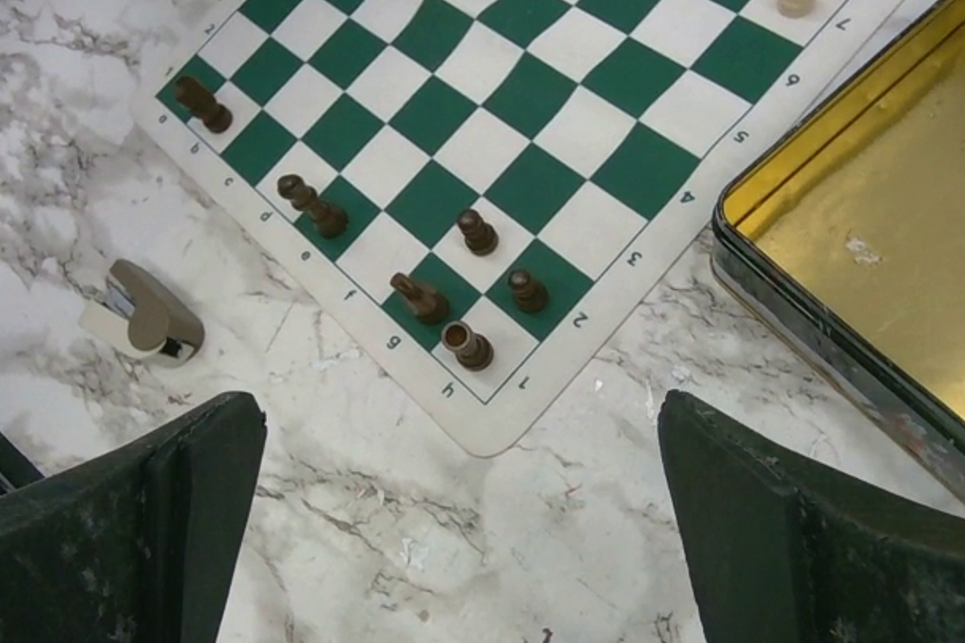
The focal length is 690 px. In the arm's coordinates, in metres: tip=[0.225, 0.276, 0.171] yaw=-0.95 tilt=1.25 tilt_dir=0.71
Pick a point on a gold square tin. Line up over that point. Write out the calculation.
Gold square tin: at (934, 229)
Where the gripper would land: (570, 493)
Offset right in the image ≈ 0.155 m
Offset up in the image ≈ 0.095 m
Image right, in the arm's axes = (cos(yaw), sin(yaw)) = (cos(-0.95), sin(-0.95)) = (0.582, -0.813)
Image up, in the arm's axes = (-sin(yaw), cos(yaw)) = (0.813, 0.582)
Move = offset right * image right + offset up * image up = 0.155 * (0.582, -0.813) + 0.095 * (0.813, 0.582) = (0.167, -0.071) m
New position = tip + move = (0.225, 0.276) + (0.167, -0.071) = (0.392, 0.205) m
Length of the move = sqrt(0.167^2 + (-0.071)^2) = 0.181 m
Lined up to begin with (within 0.02 m)? 0.181 >= 0.02, so no
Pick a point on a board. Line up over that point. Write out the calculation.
Board: at (535, 78)
Where the gripper would land: (570, 493)
Offset right in the image ≈ -0.004 m
Offset up in the image ≈ 0.206 m
Image right, in the arm's axes = (cos(yaw), sin(yaw)) = (cos(-0.95), sin(-0.95)) = (0.582, -0.813)
Image up, in the arm's axes = (-sin(yaw), cos(yaw)) = (0.813, 0.582)
Move = offset right * image right + offset up * image up = -0.004 * (0.582, -0.813) + 0.206 * (0.813, 0.582) = (0.165, 0.123) m
New position = tip + move = (0.225, 0.276) + (0.165, 0.123) = (0.390, 0.399) m
Length of the move = sqrt(0.165^2 + 0.123^2) = 0.206 m
Lined up to begin with (within 0.02 m)? 0.206 >= 0.02, so no
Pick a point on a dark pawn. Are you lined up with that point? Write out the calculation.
Dark pawn: at (194, 97)
Where the gripper would land: (570, 493)
Offset right in the image ≈ -0.188 m
Offset up in the image ≈ 0.215 m
Image right, in the arm's axes = (cos(yaw), sin(yaw)) = (cos(-0.95), sin(-0.95)) = (0.582, -0.813)
Image up, in the arm's axes = (-sin(yaw), cos(yaw)) = (0.813, 0.582)
Move = offset right * image right + offset up * image up = -0.188 * (0.582, -0.813) + 0.215 * (0.813, 0.582) = (0.065, 0.278) m
New position = tip + move = (0.225, 0.276) + (0.065, 0.278) = (0.290, 0.554) m
Length of the move = sqrt(0.065^2 + 0.278^2) = 0.285 m
Lined up (within 0.02 m)? 0.285 >= 0.02, so no
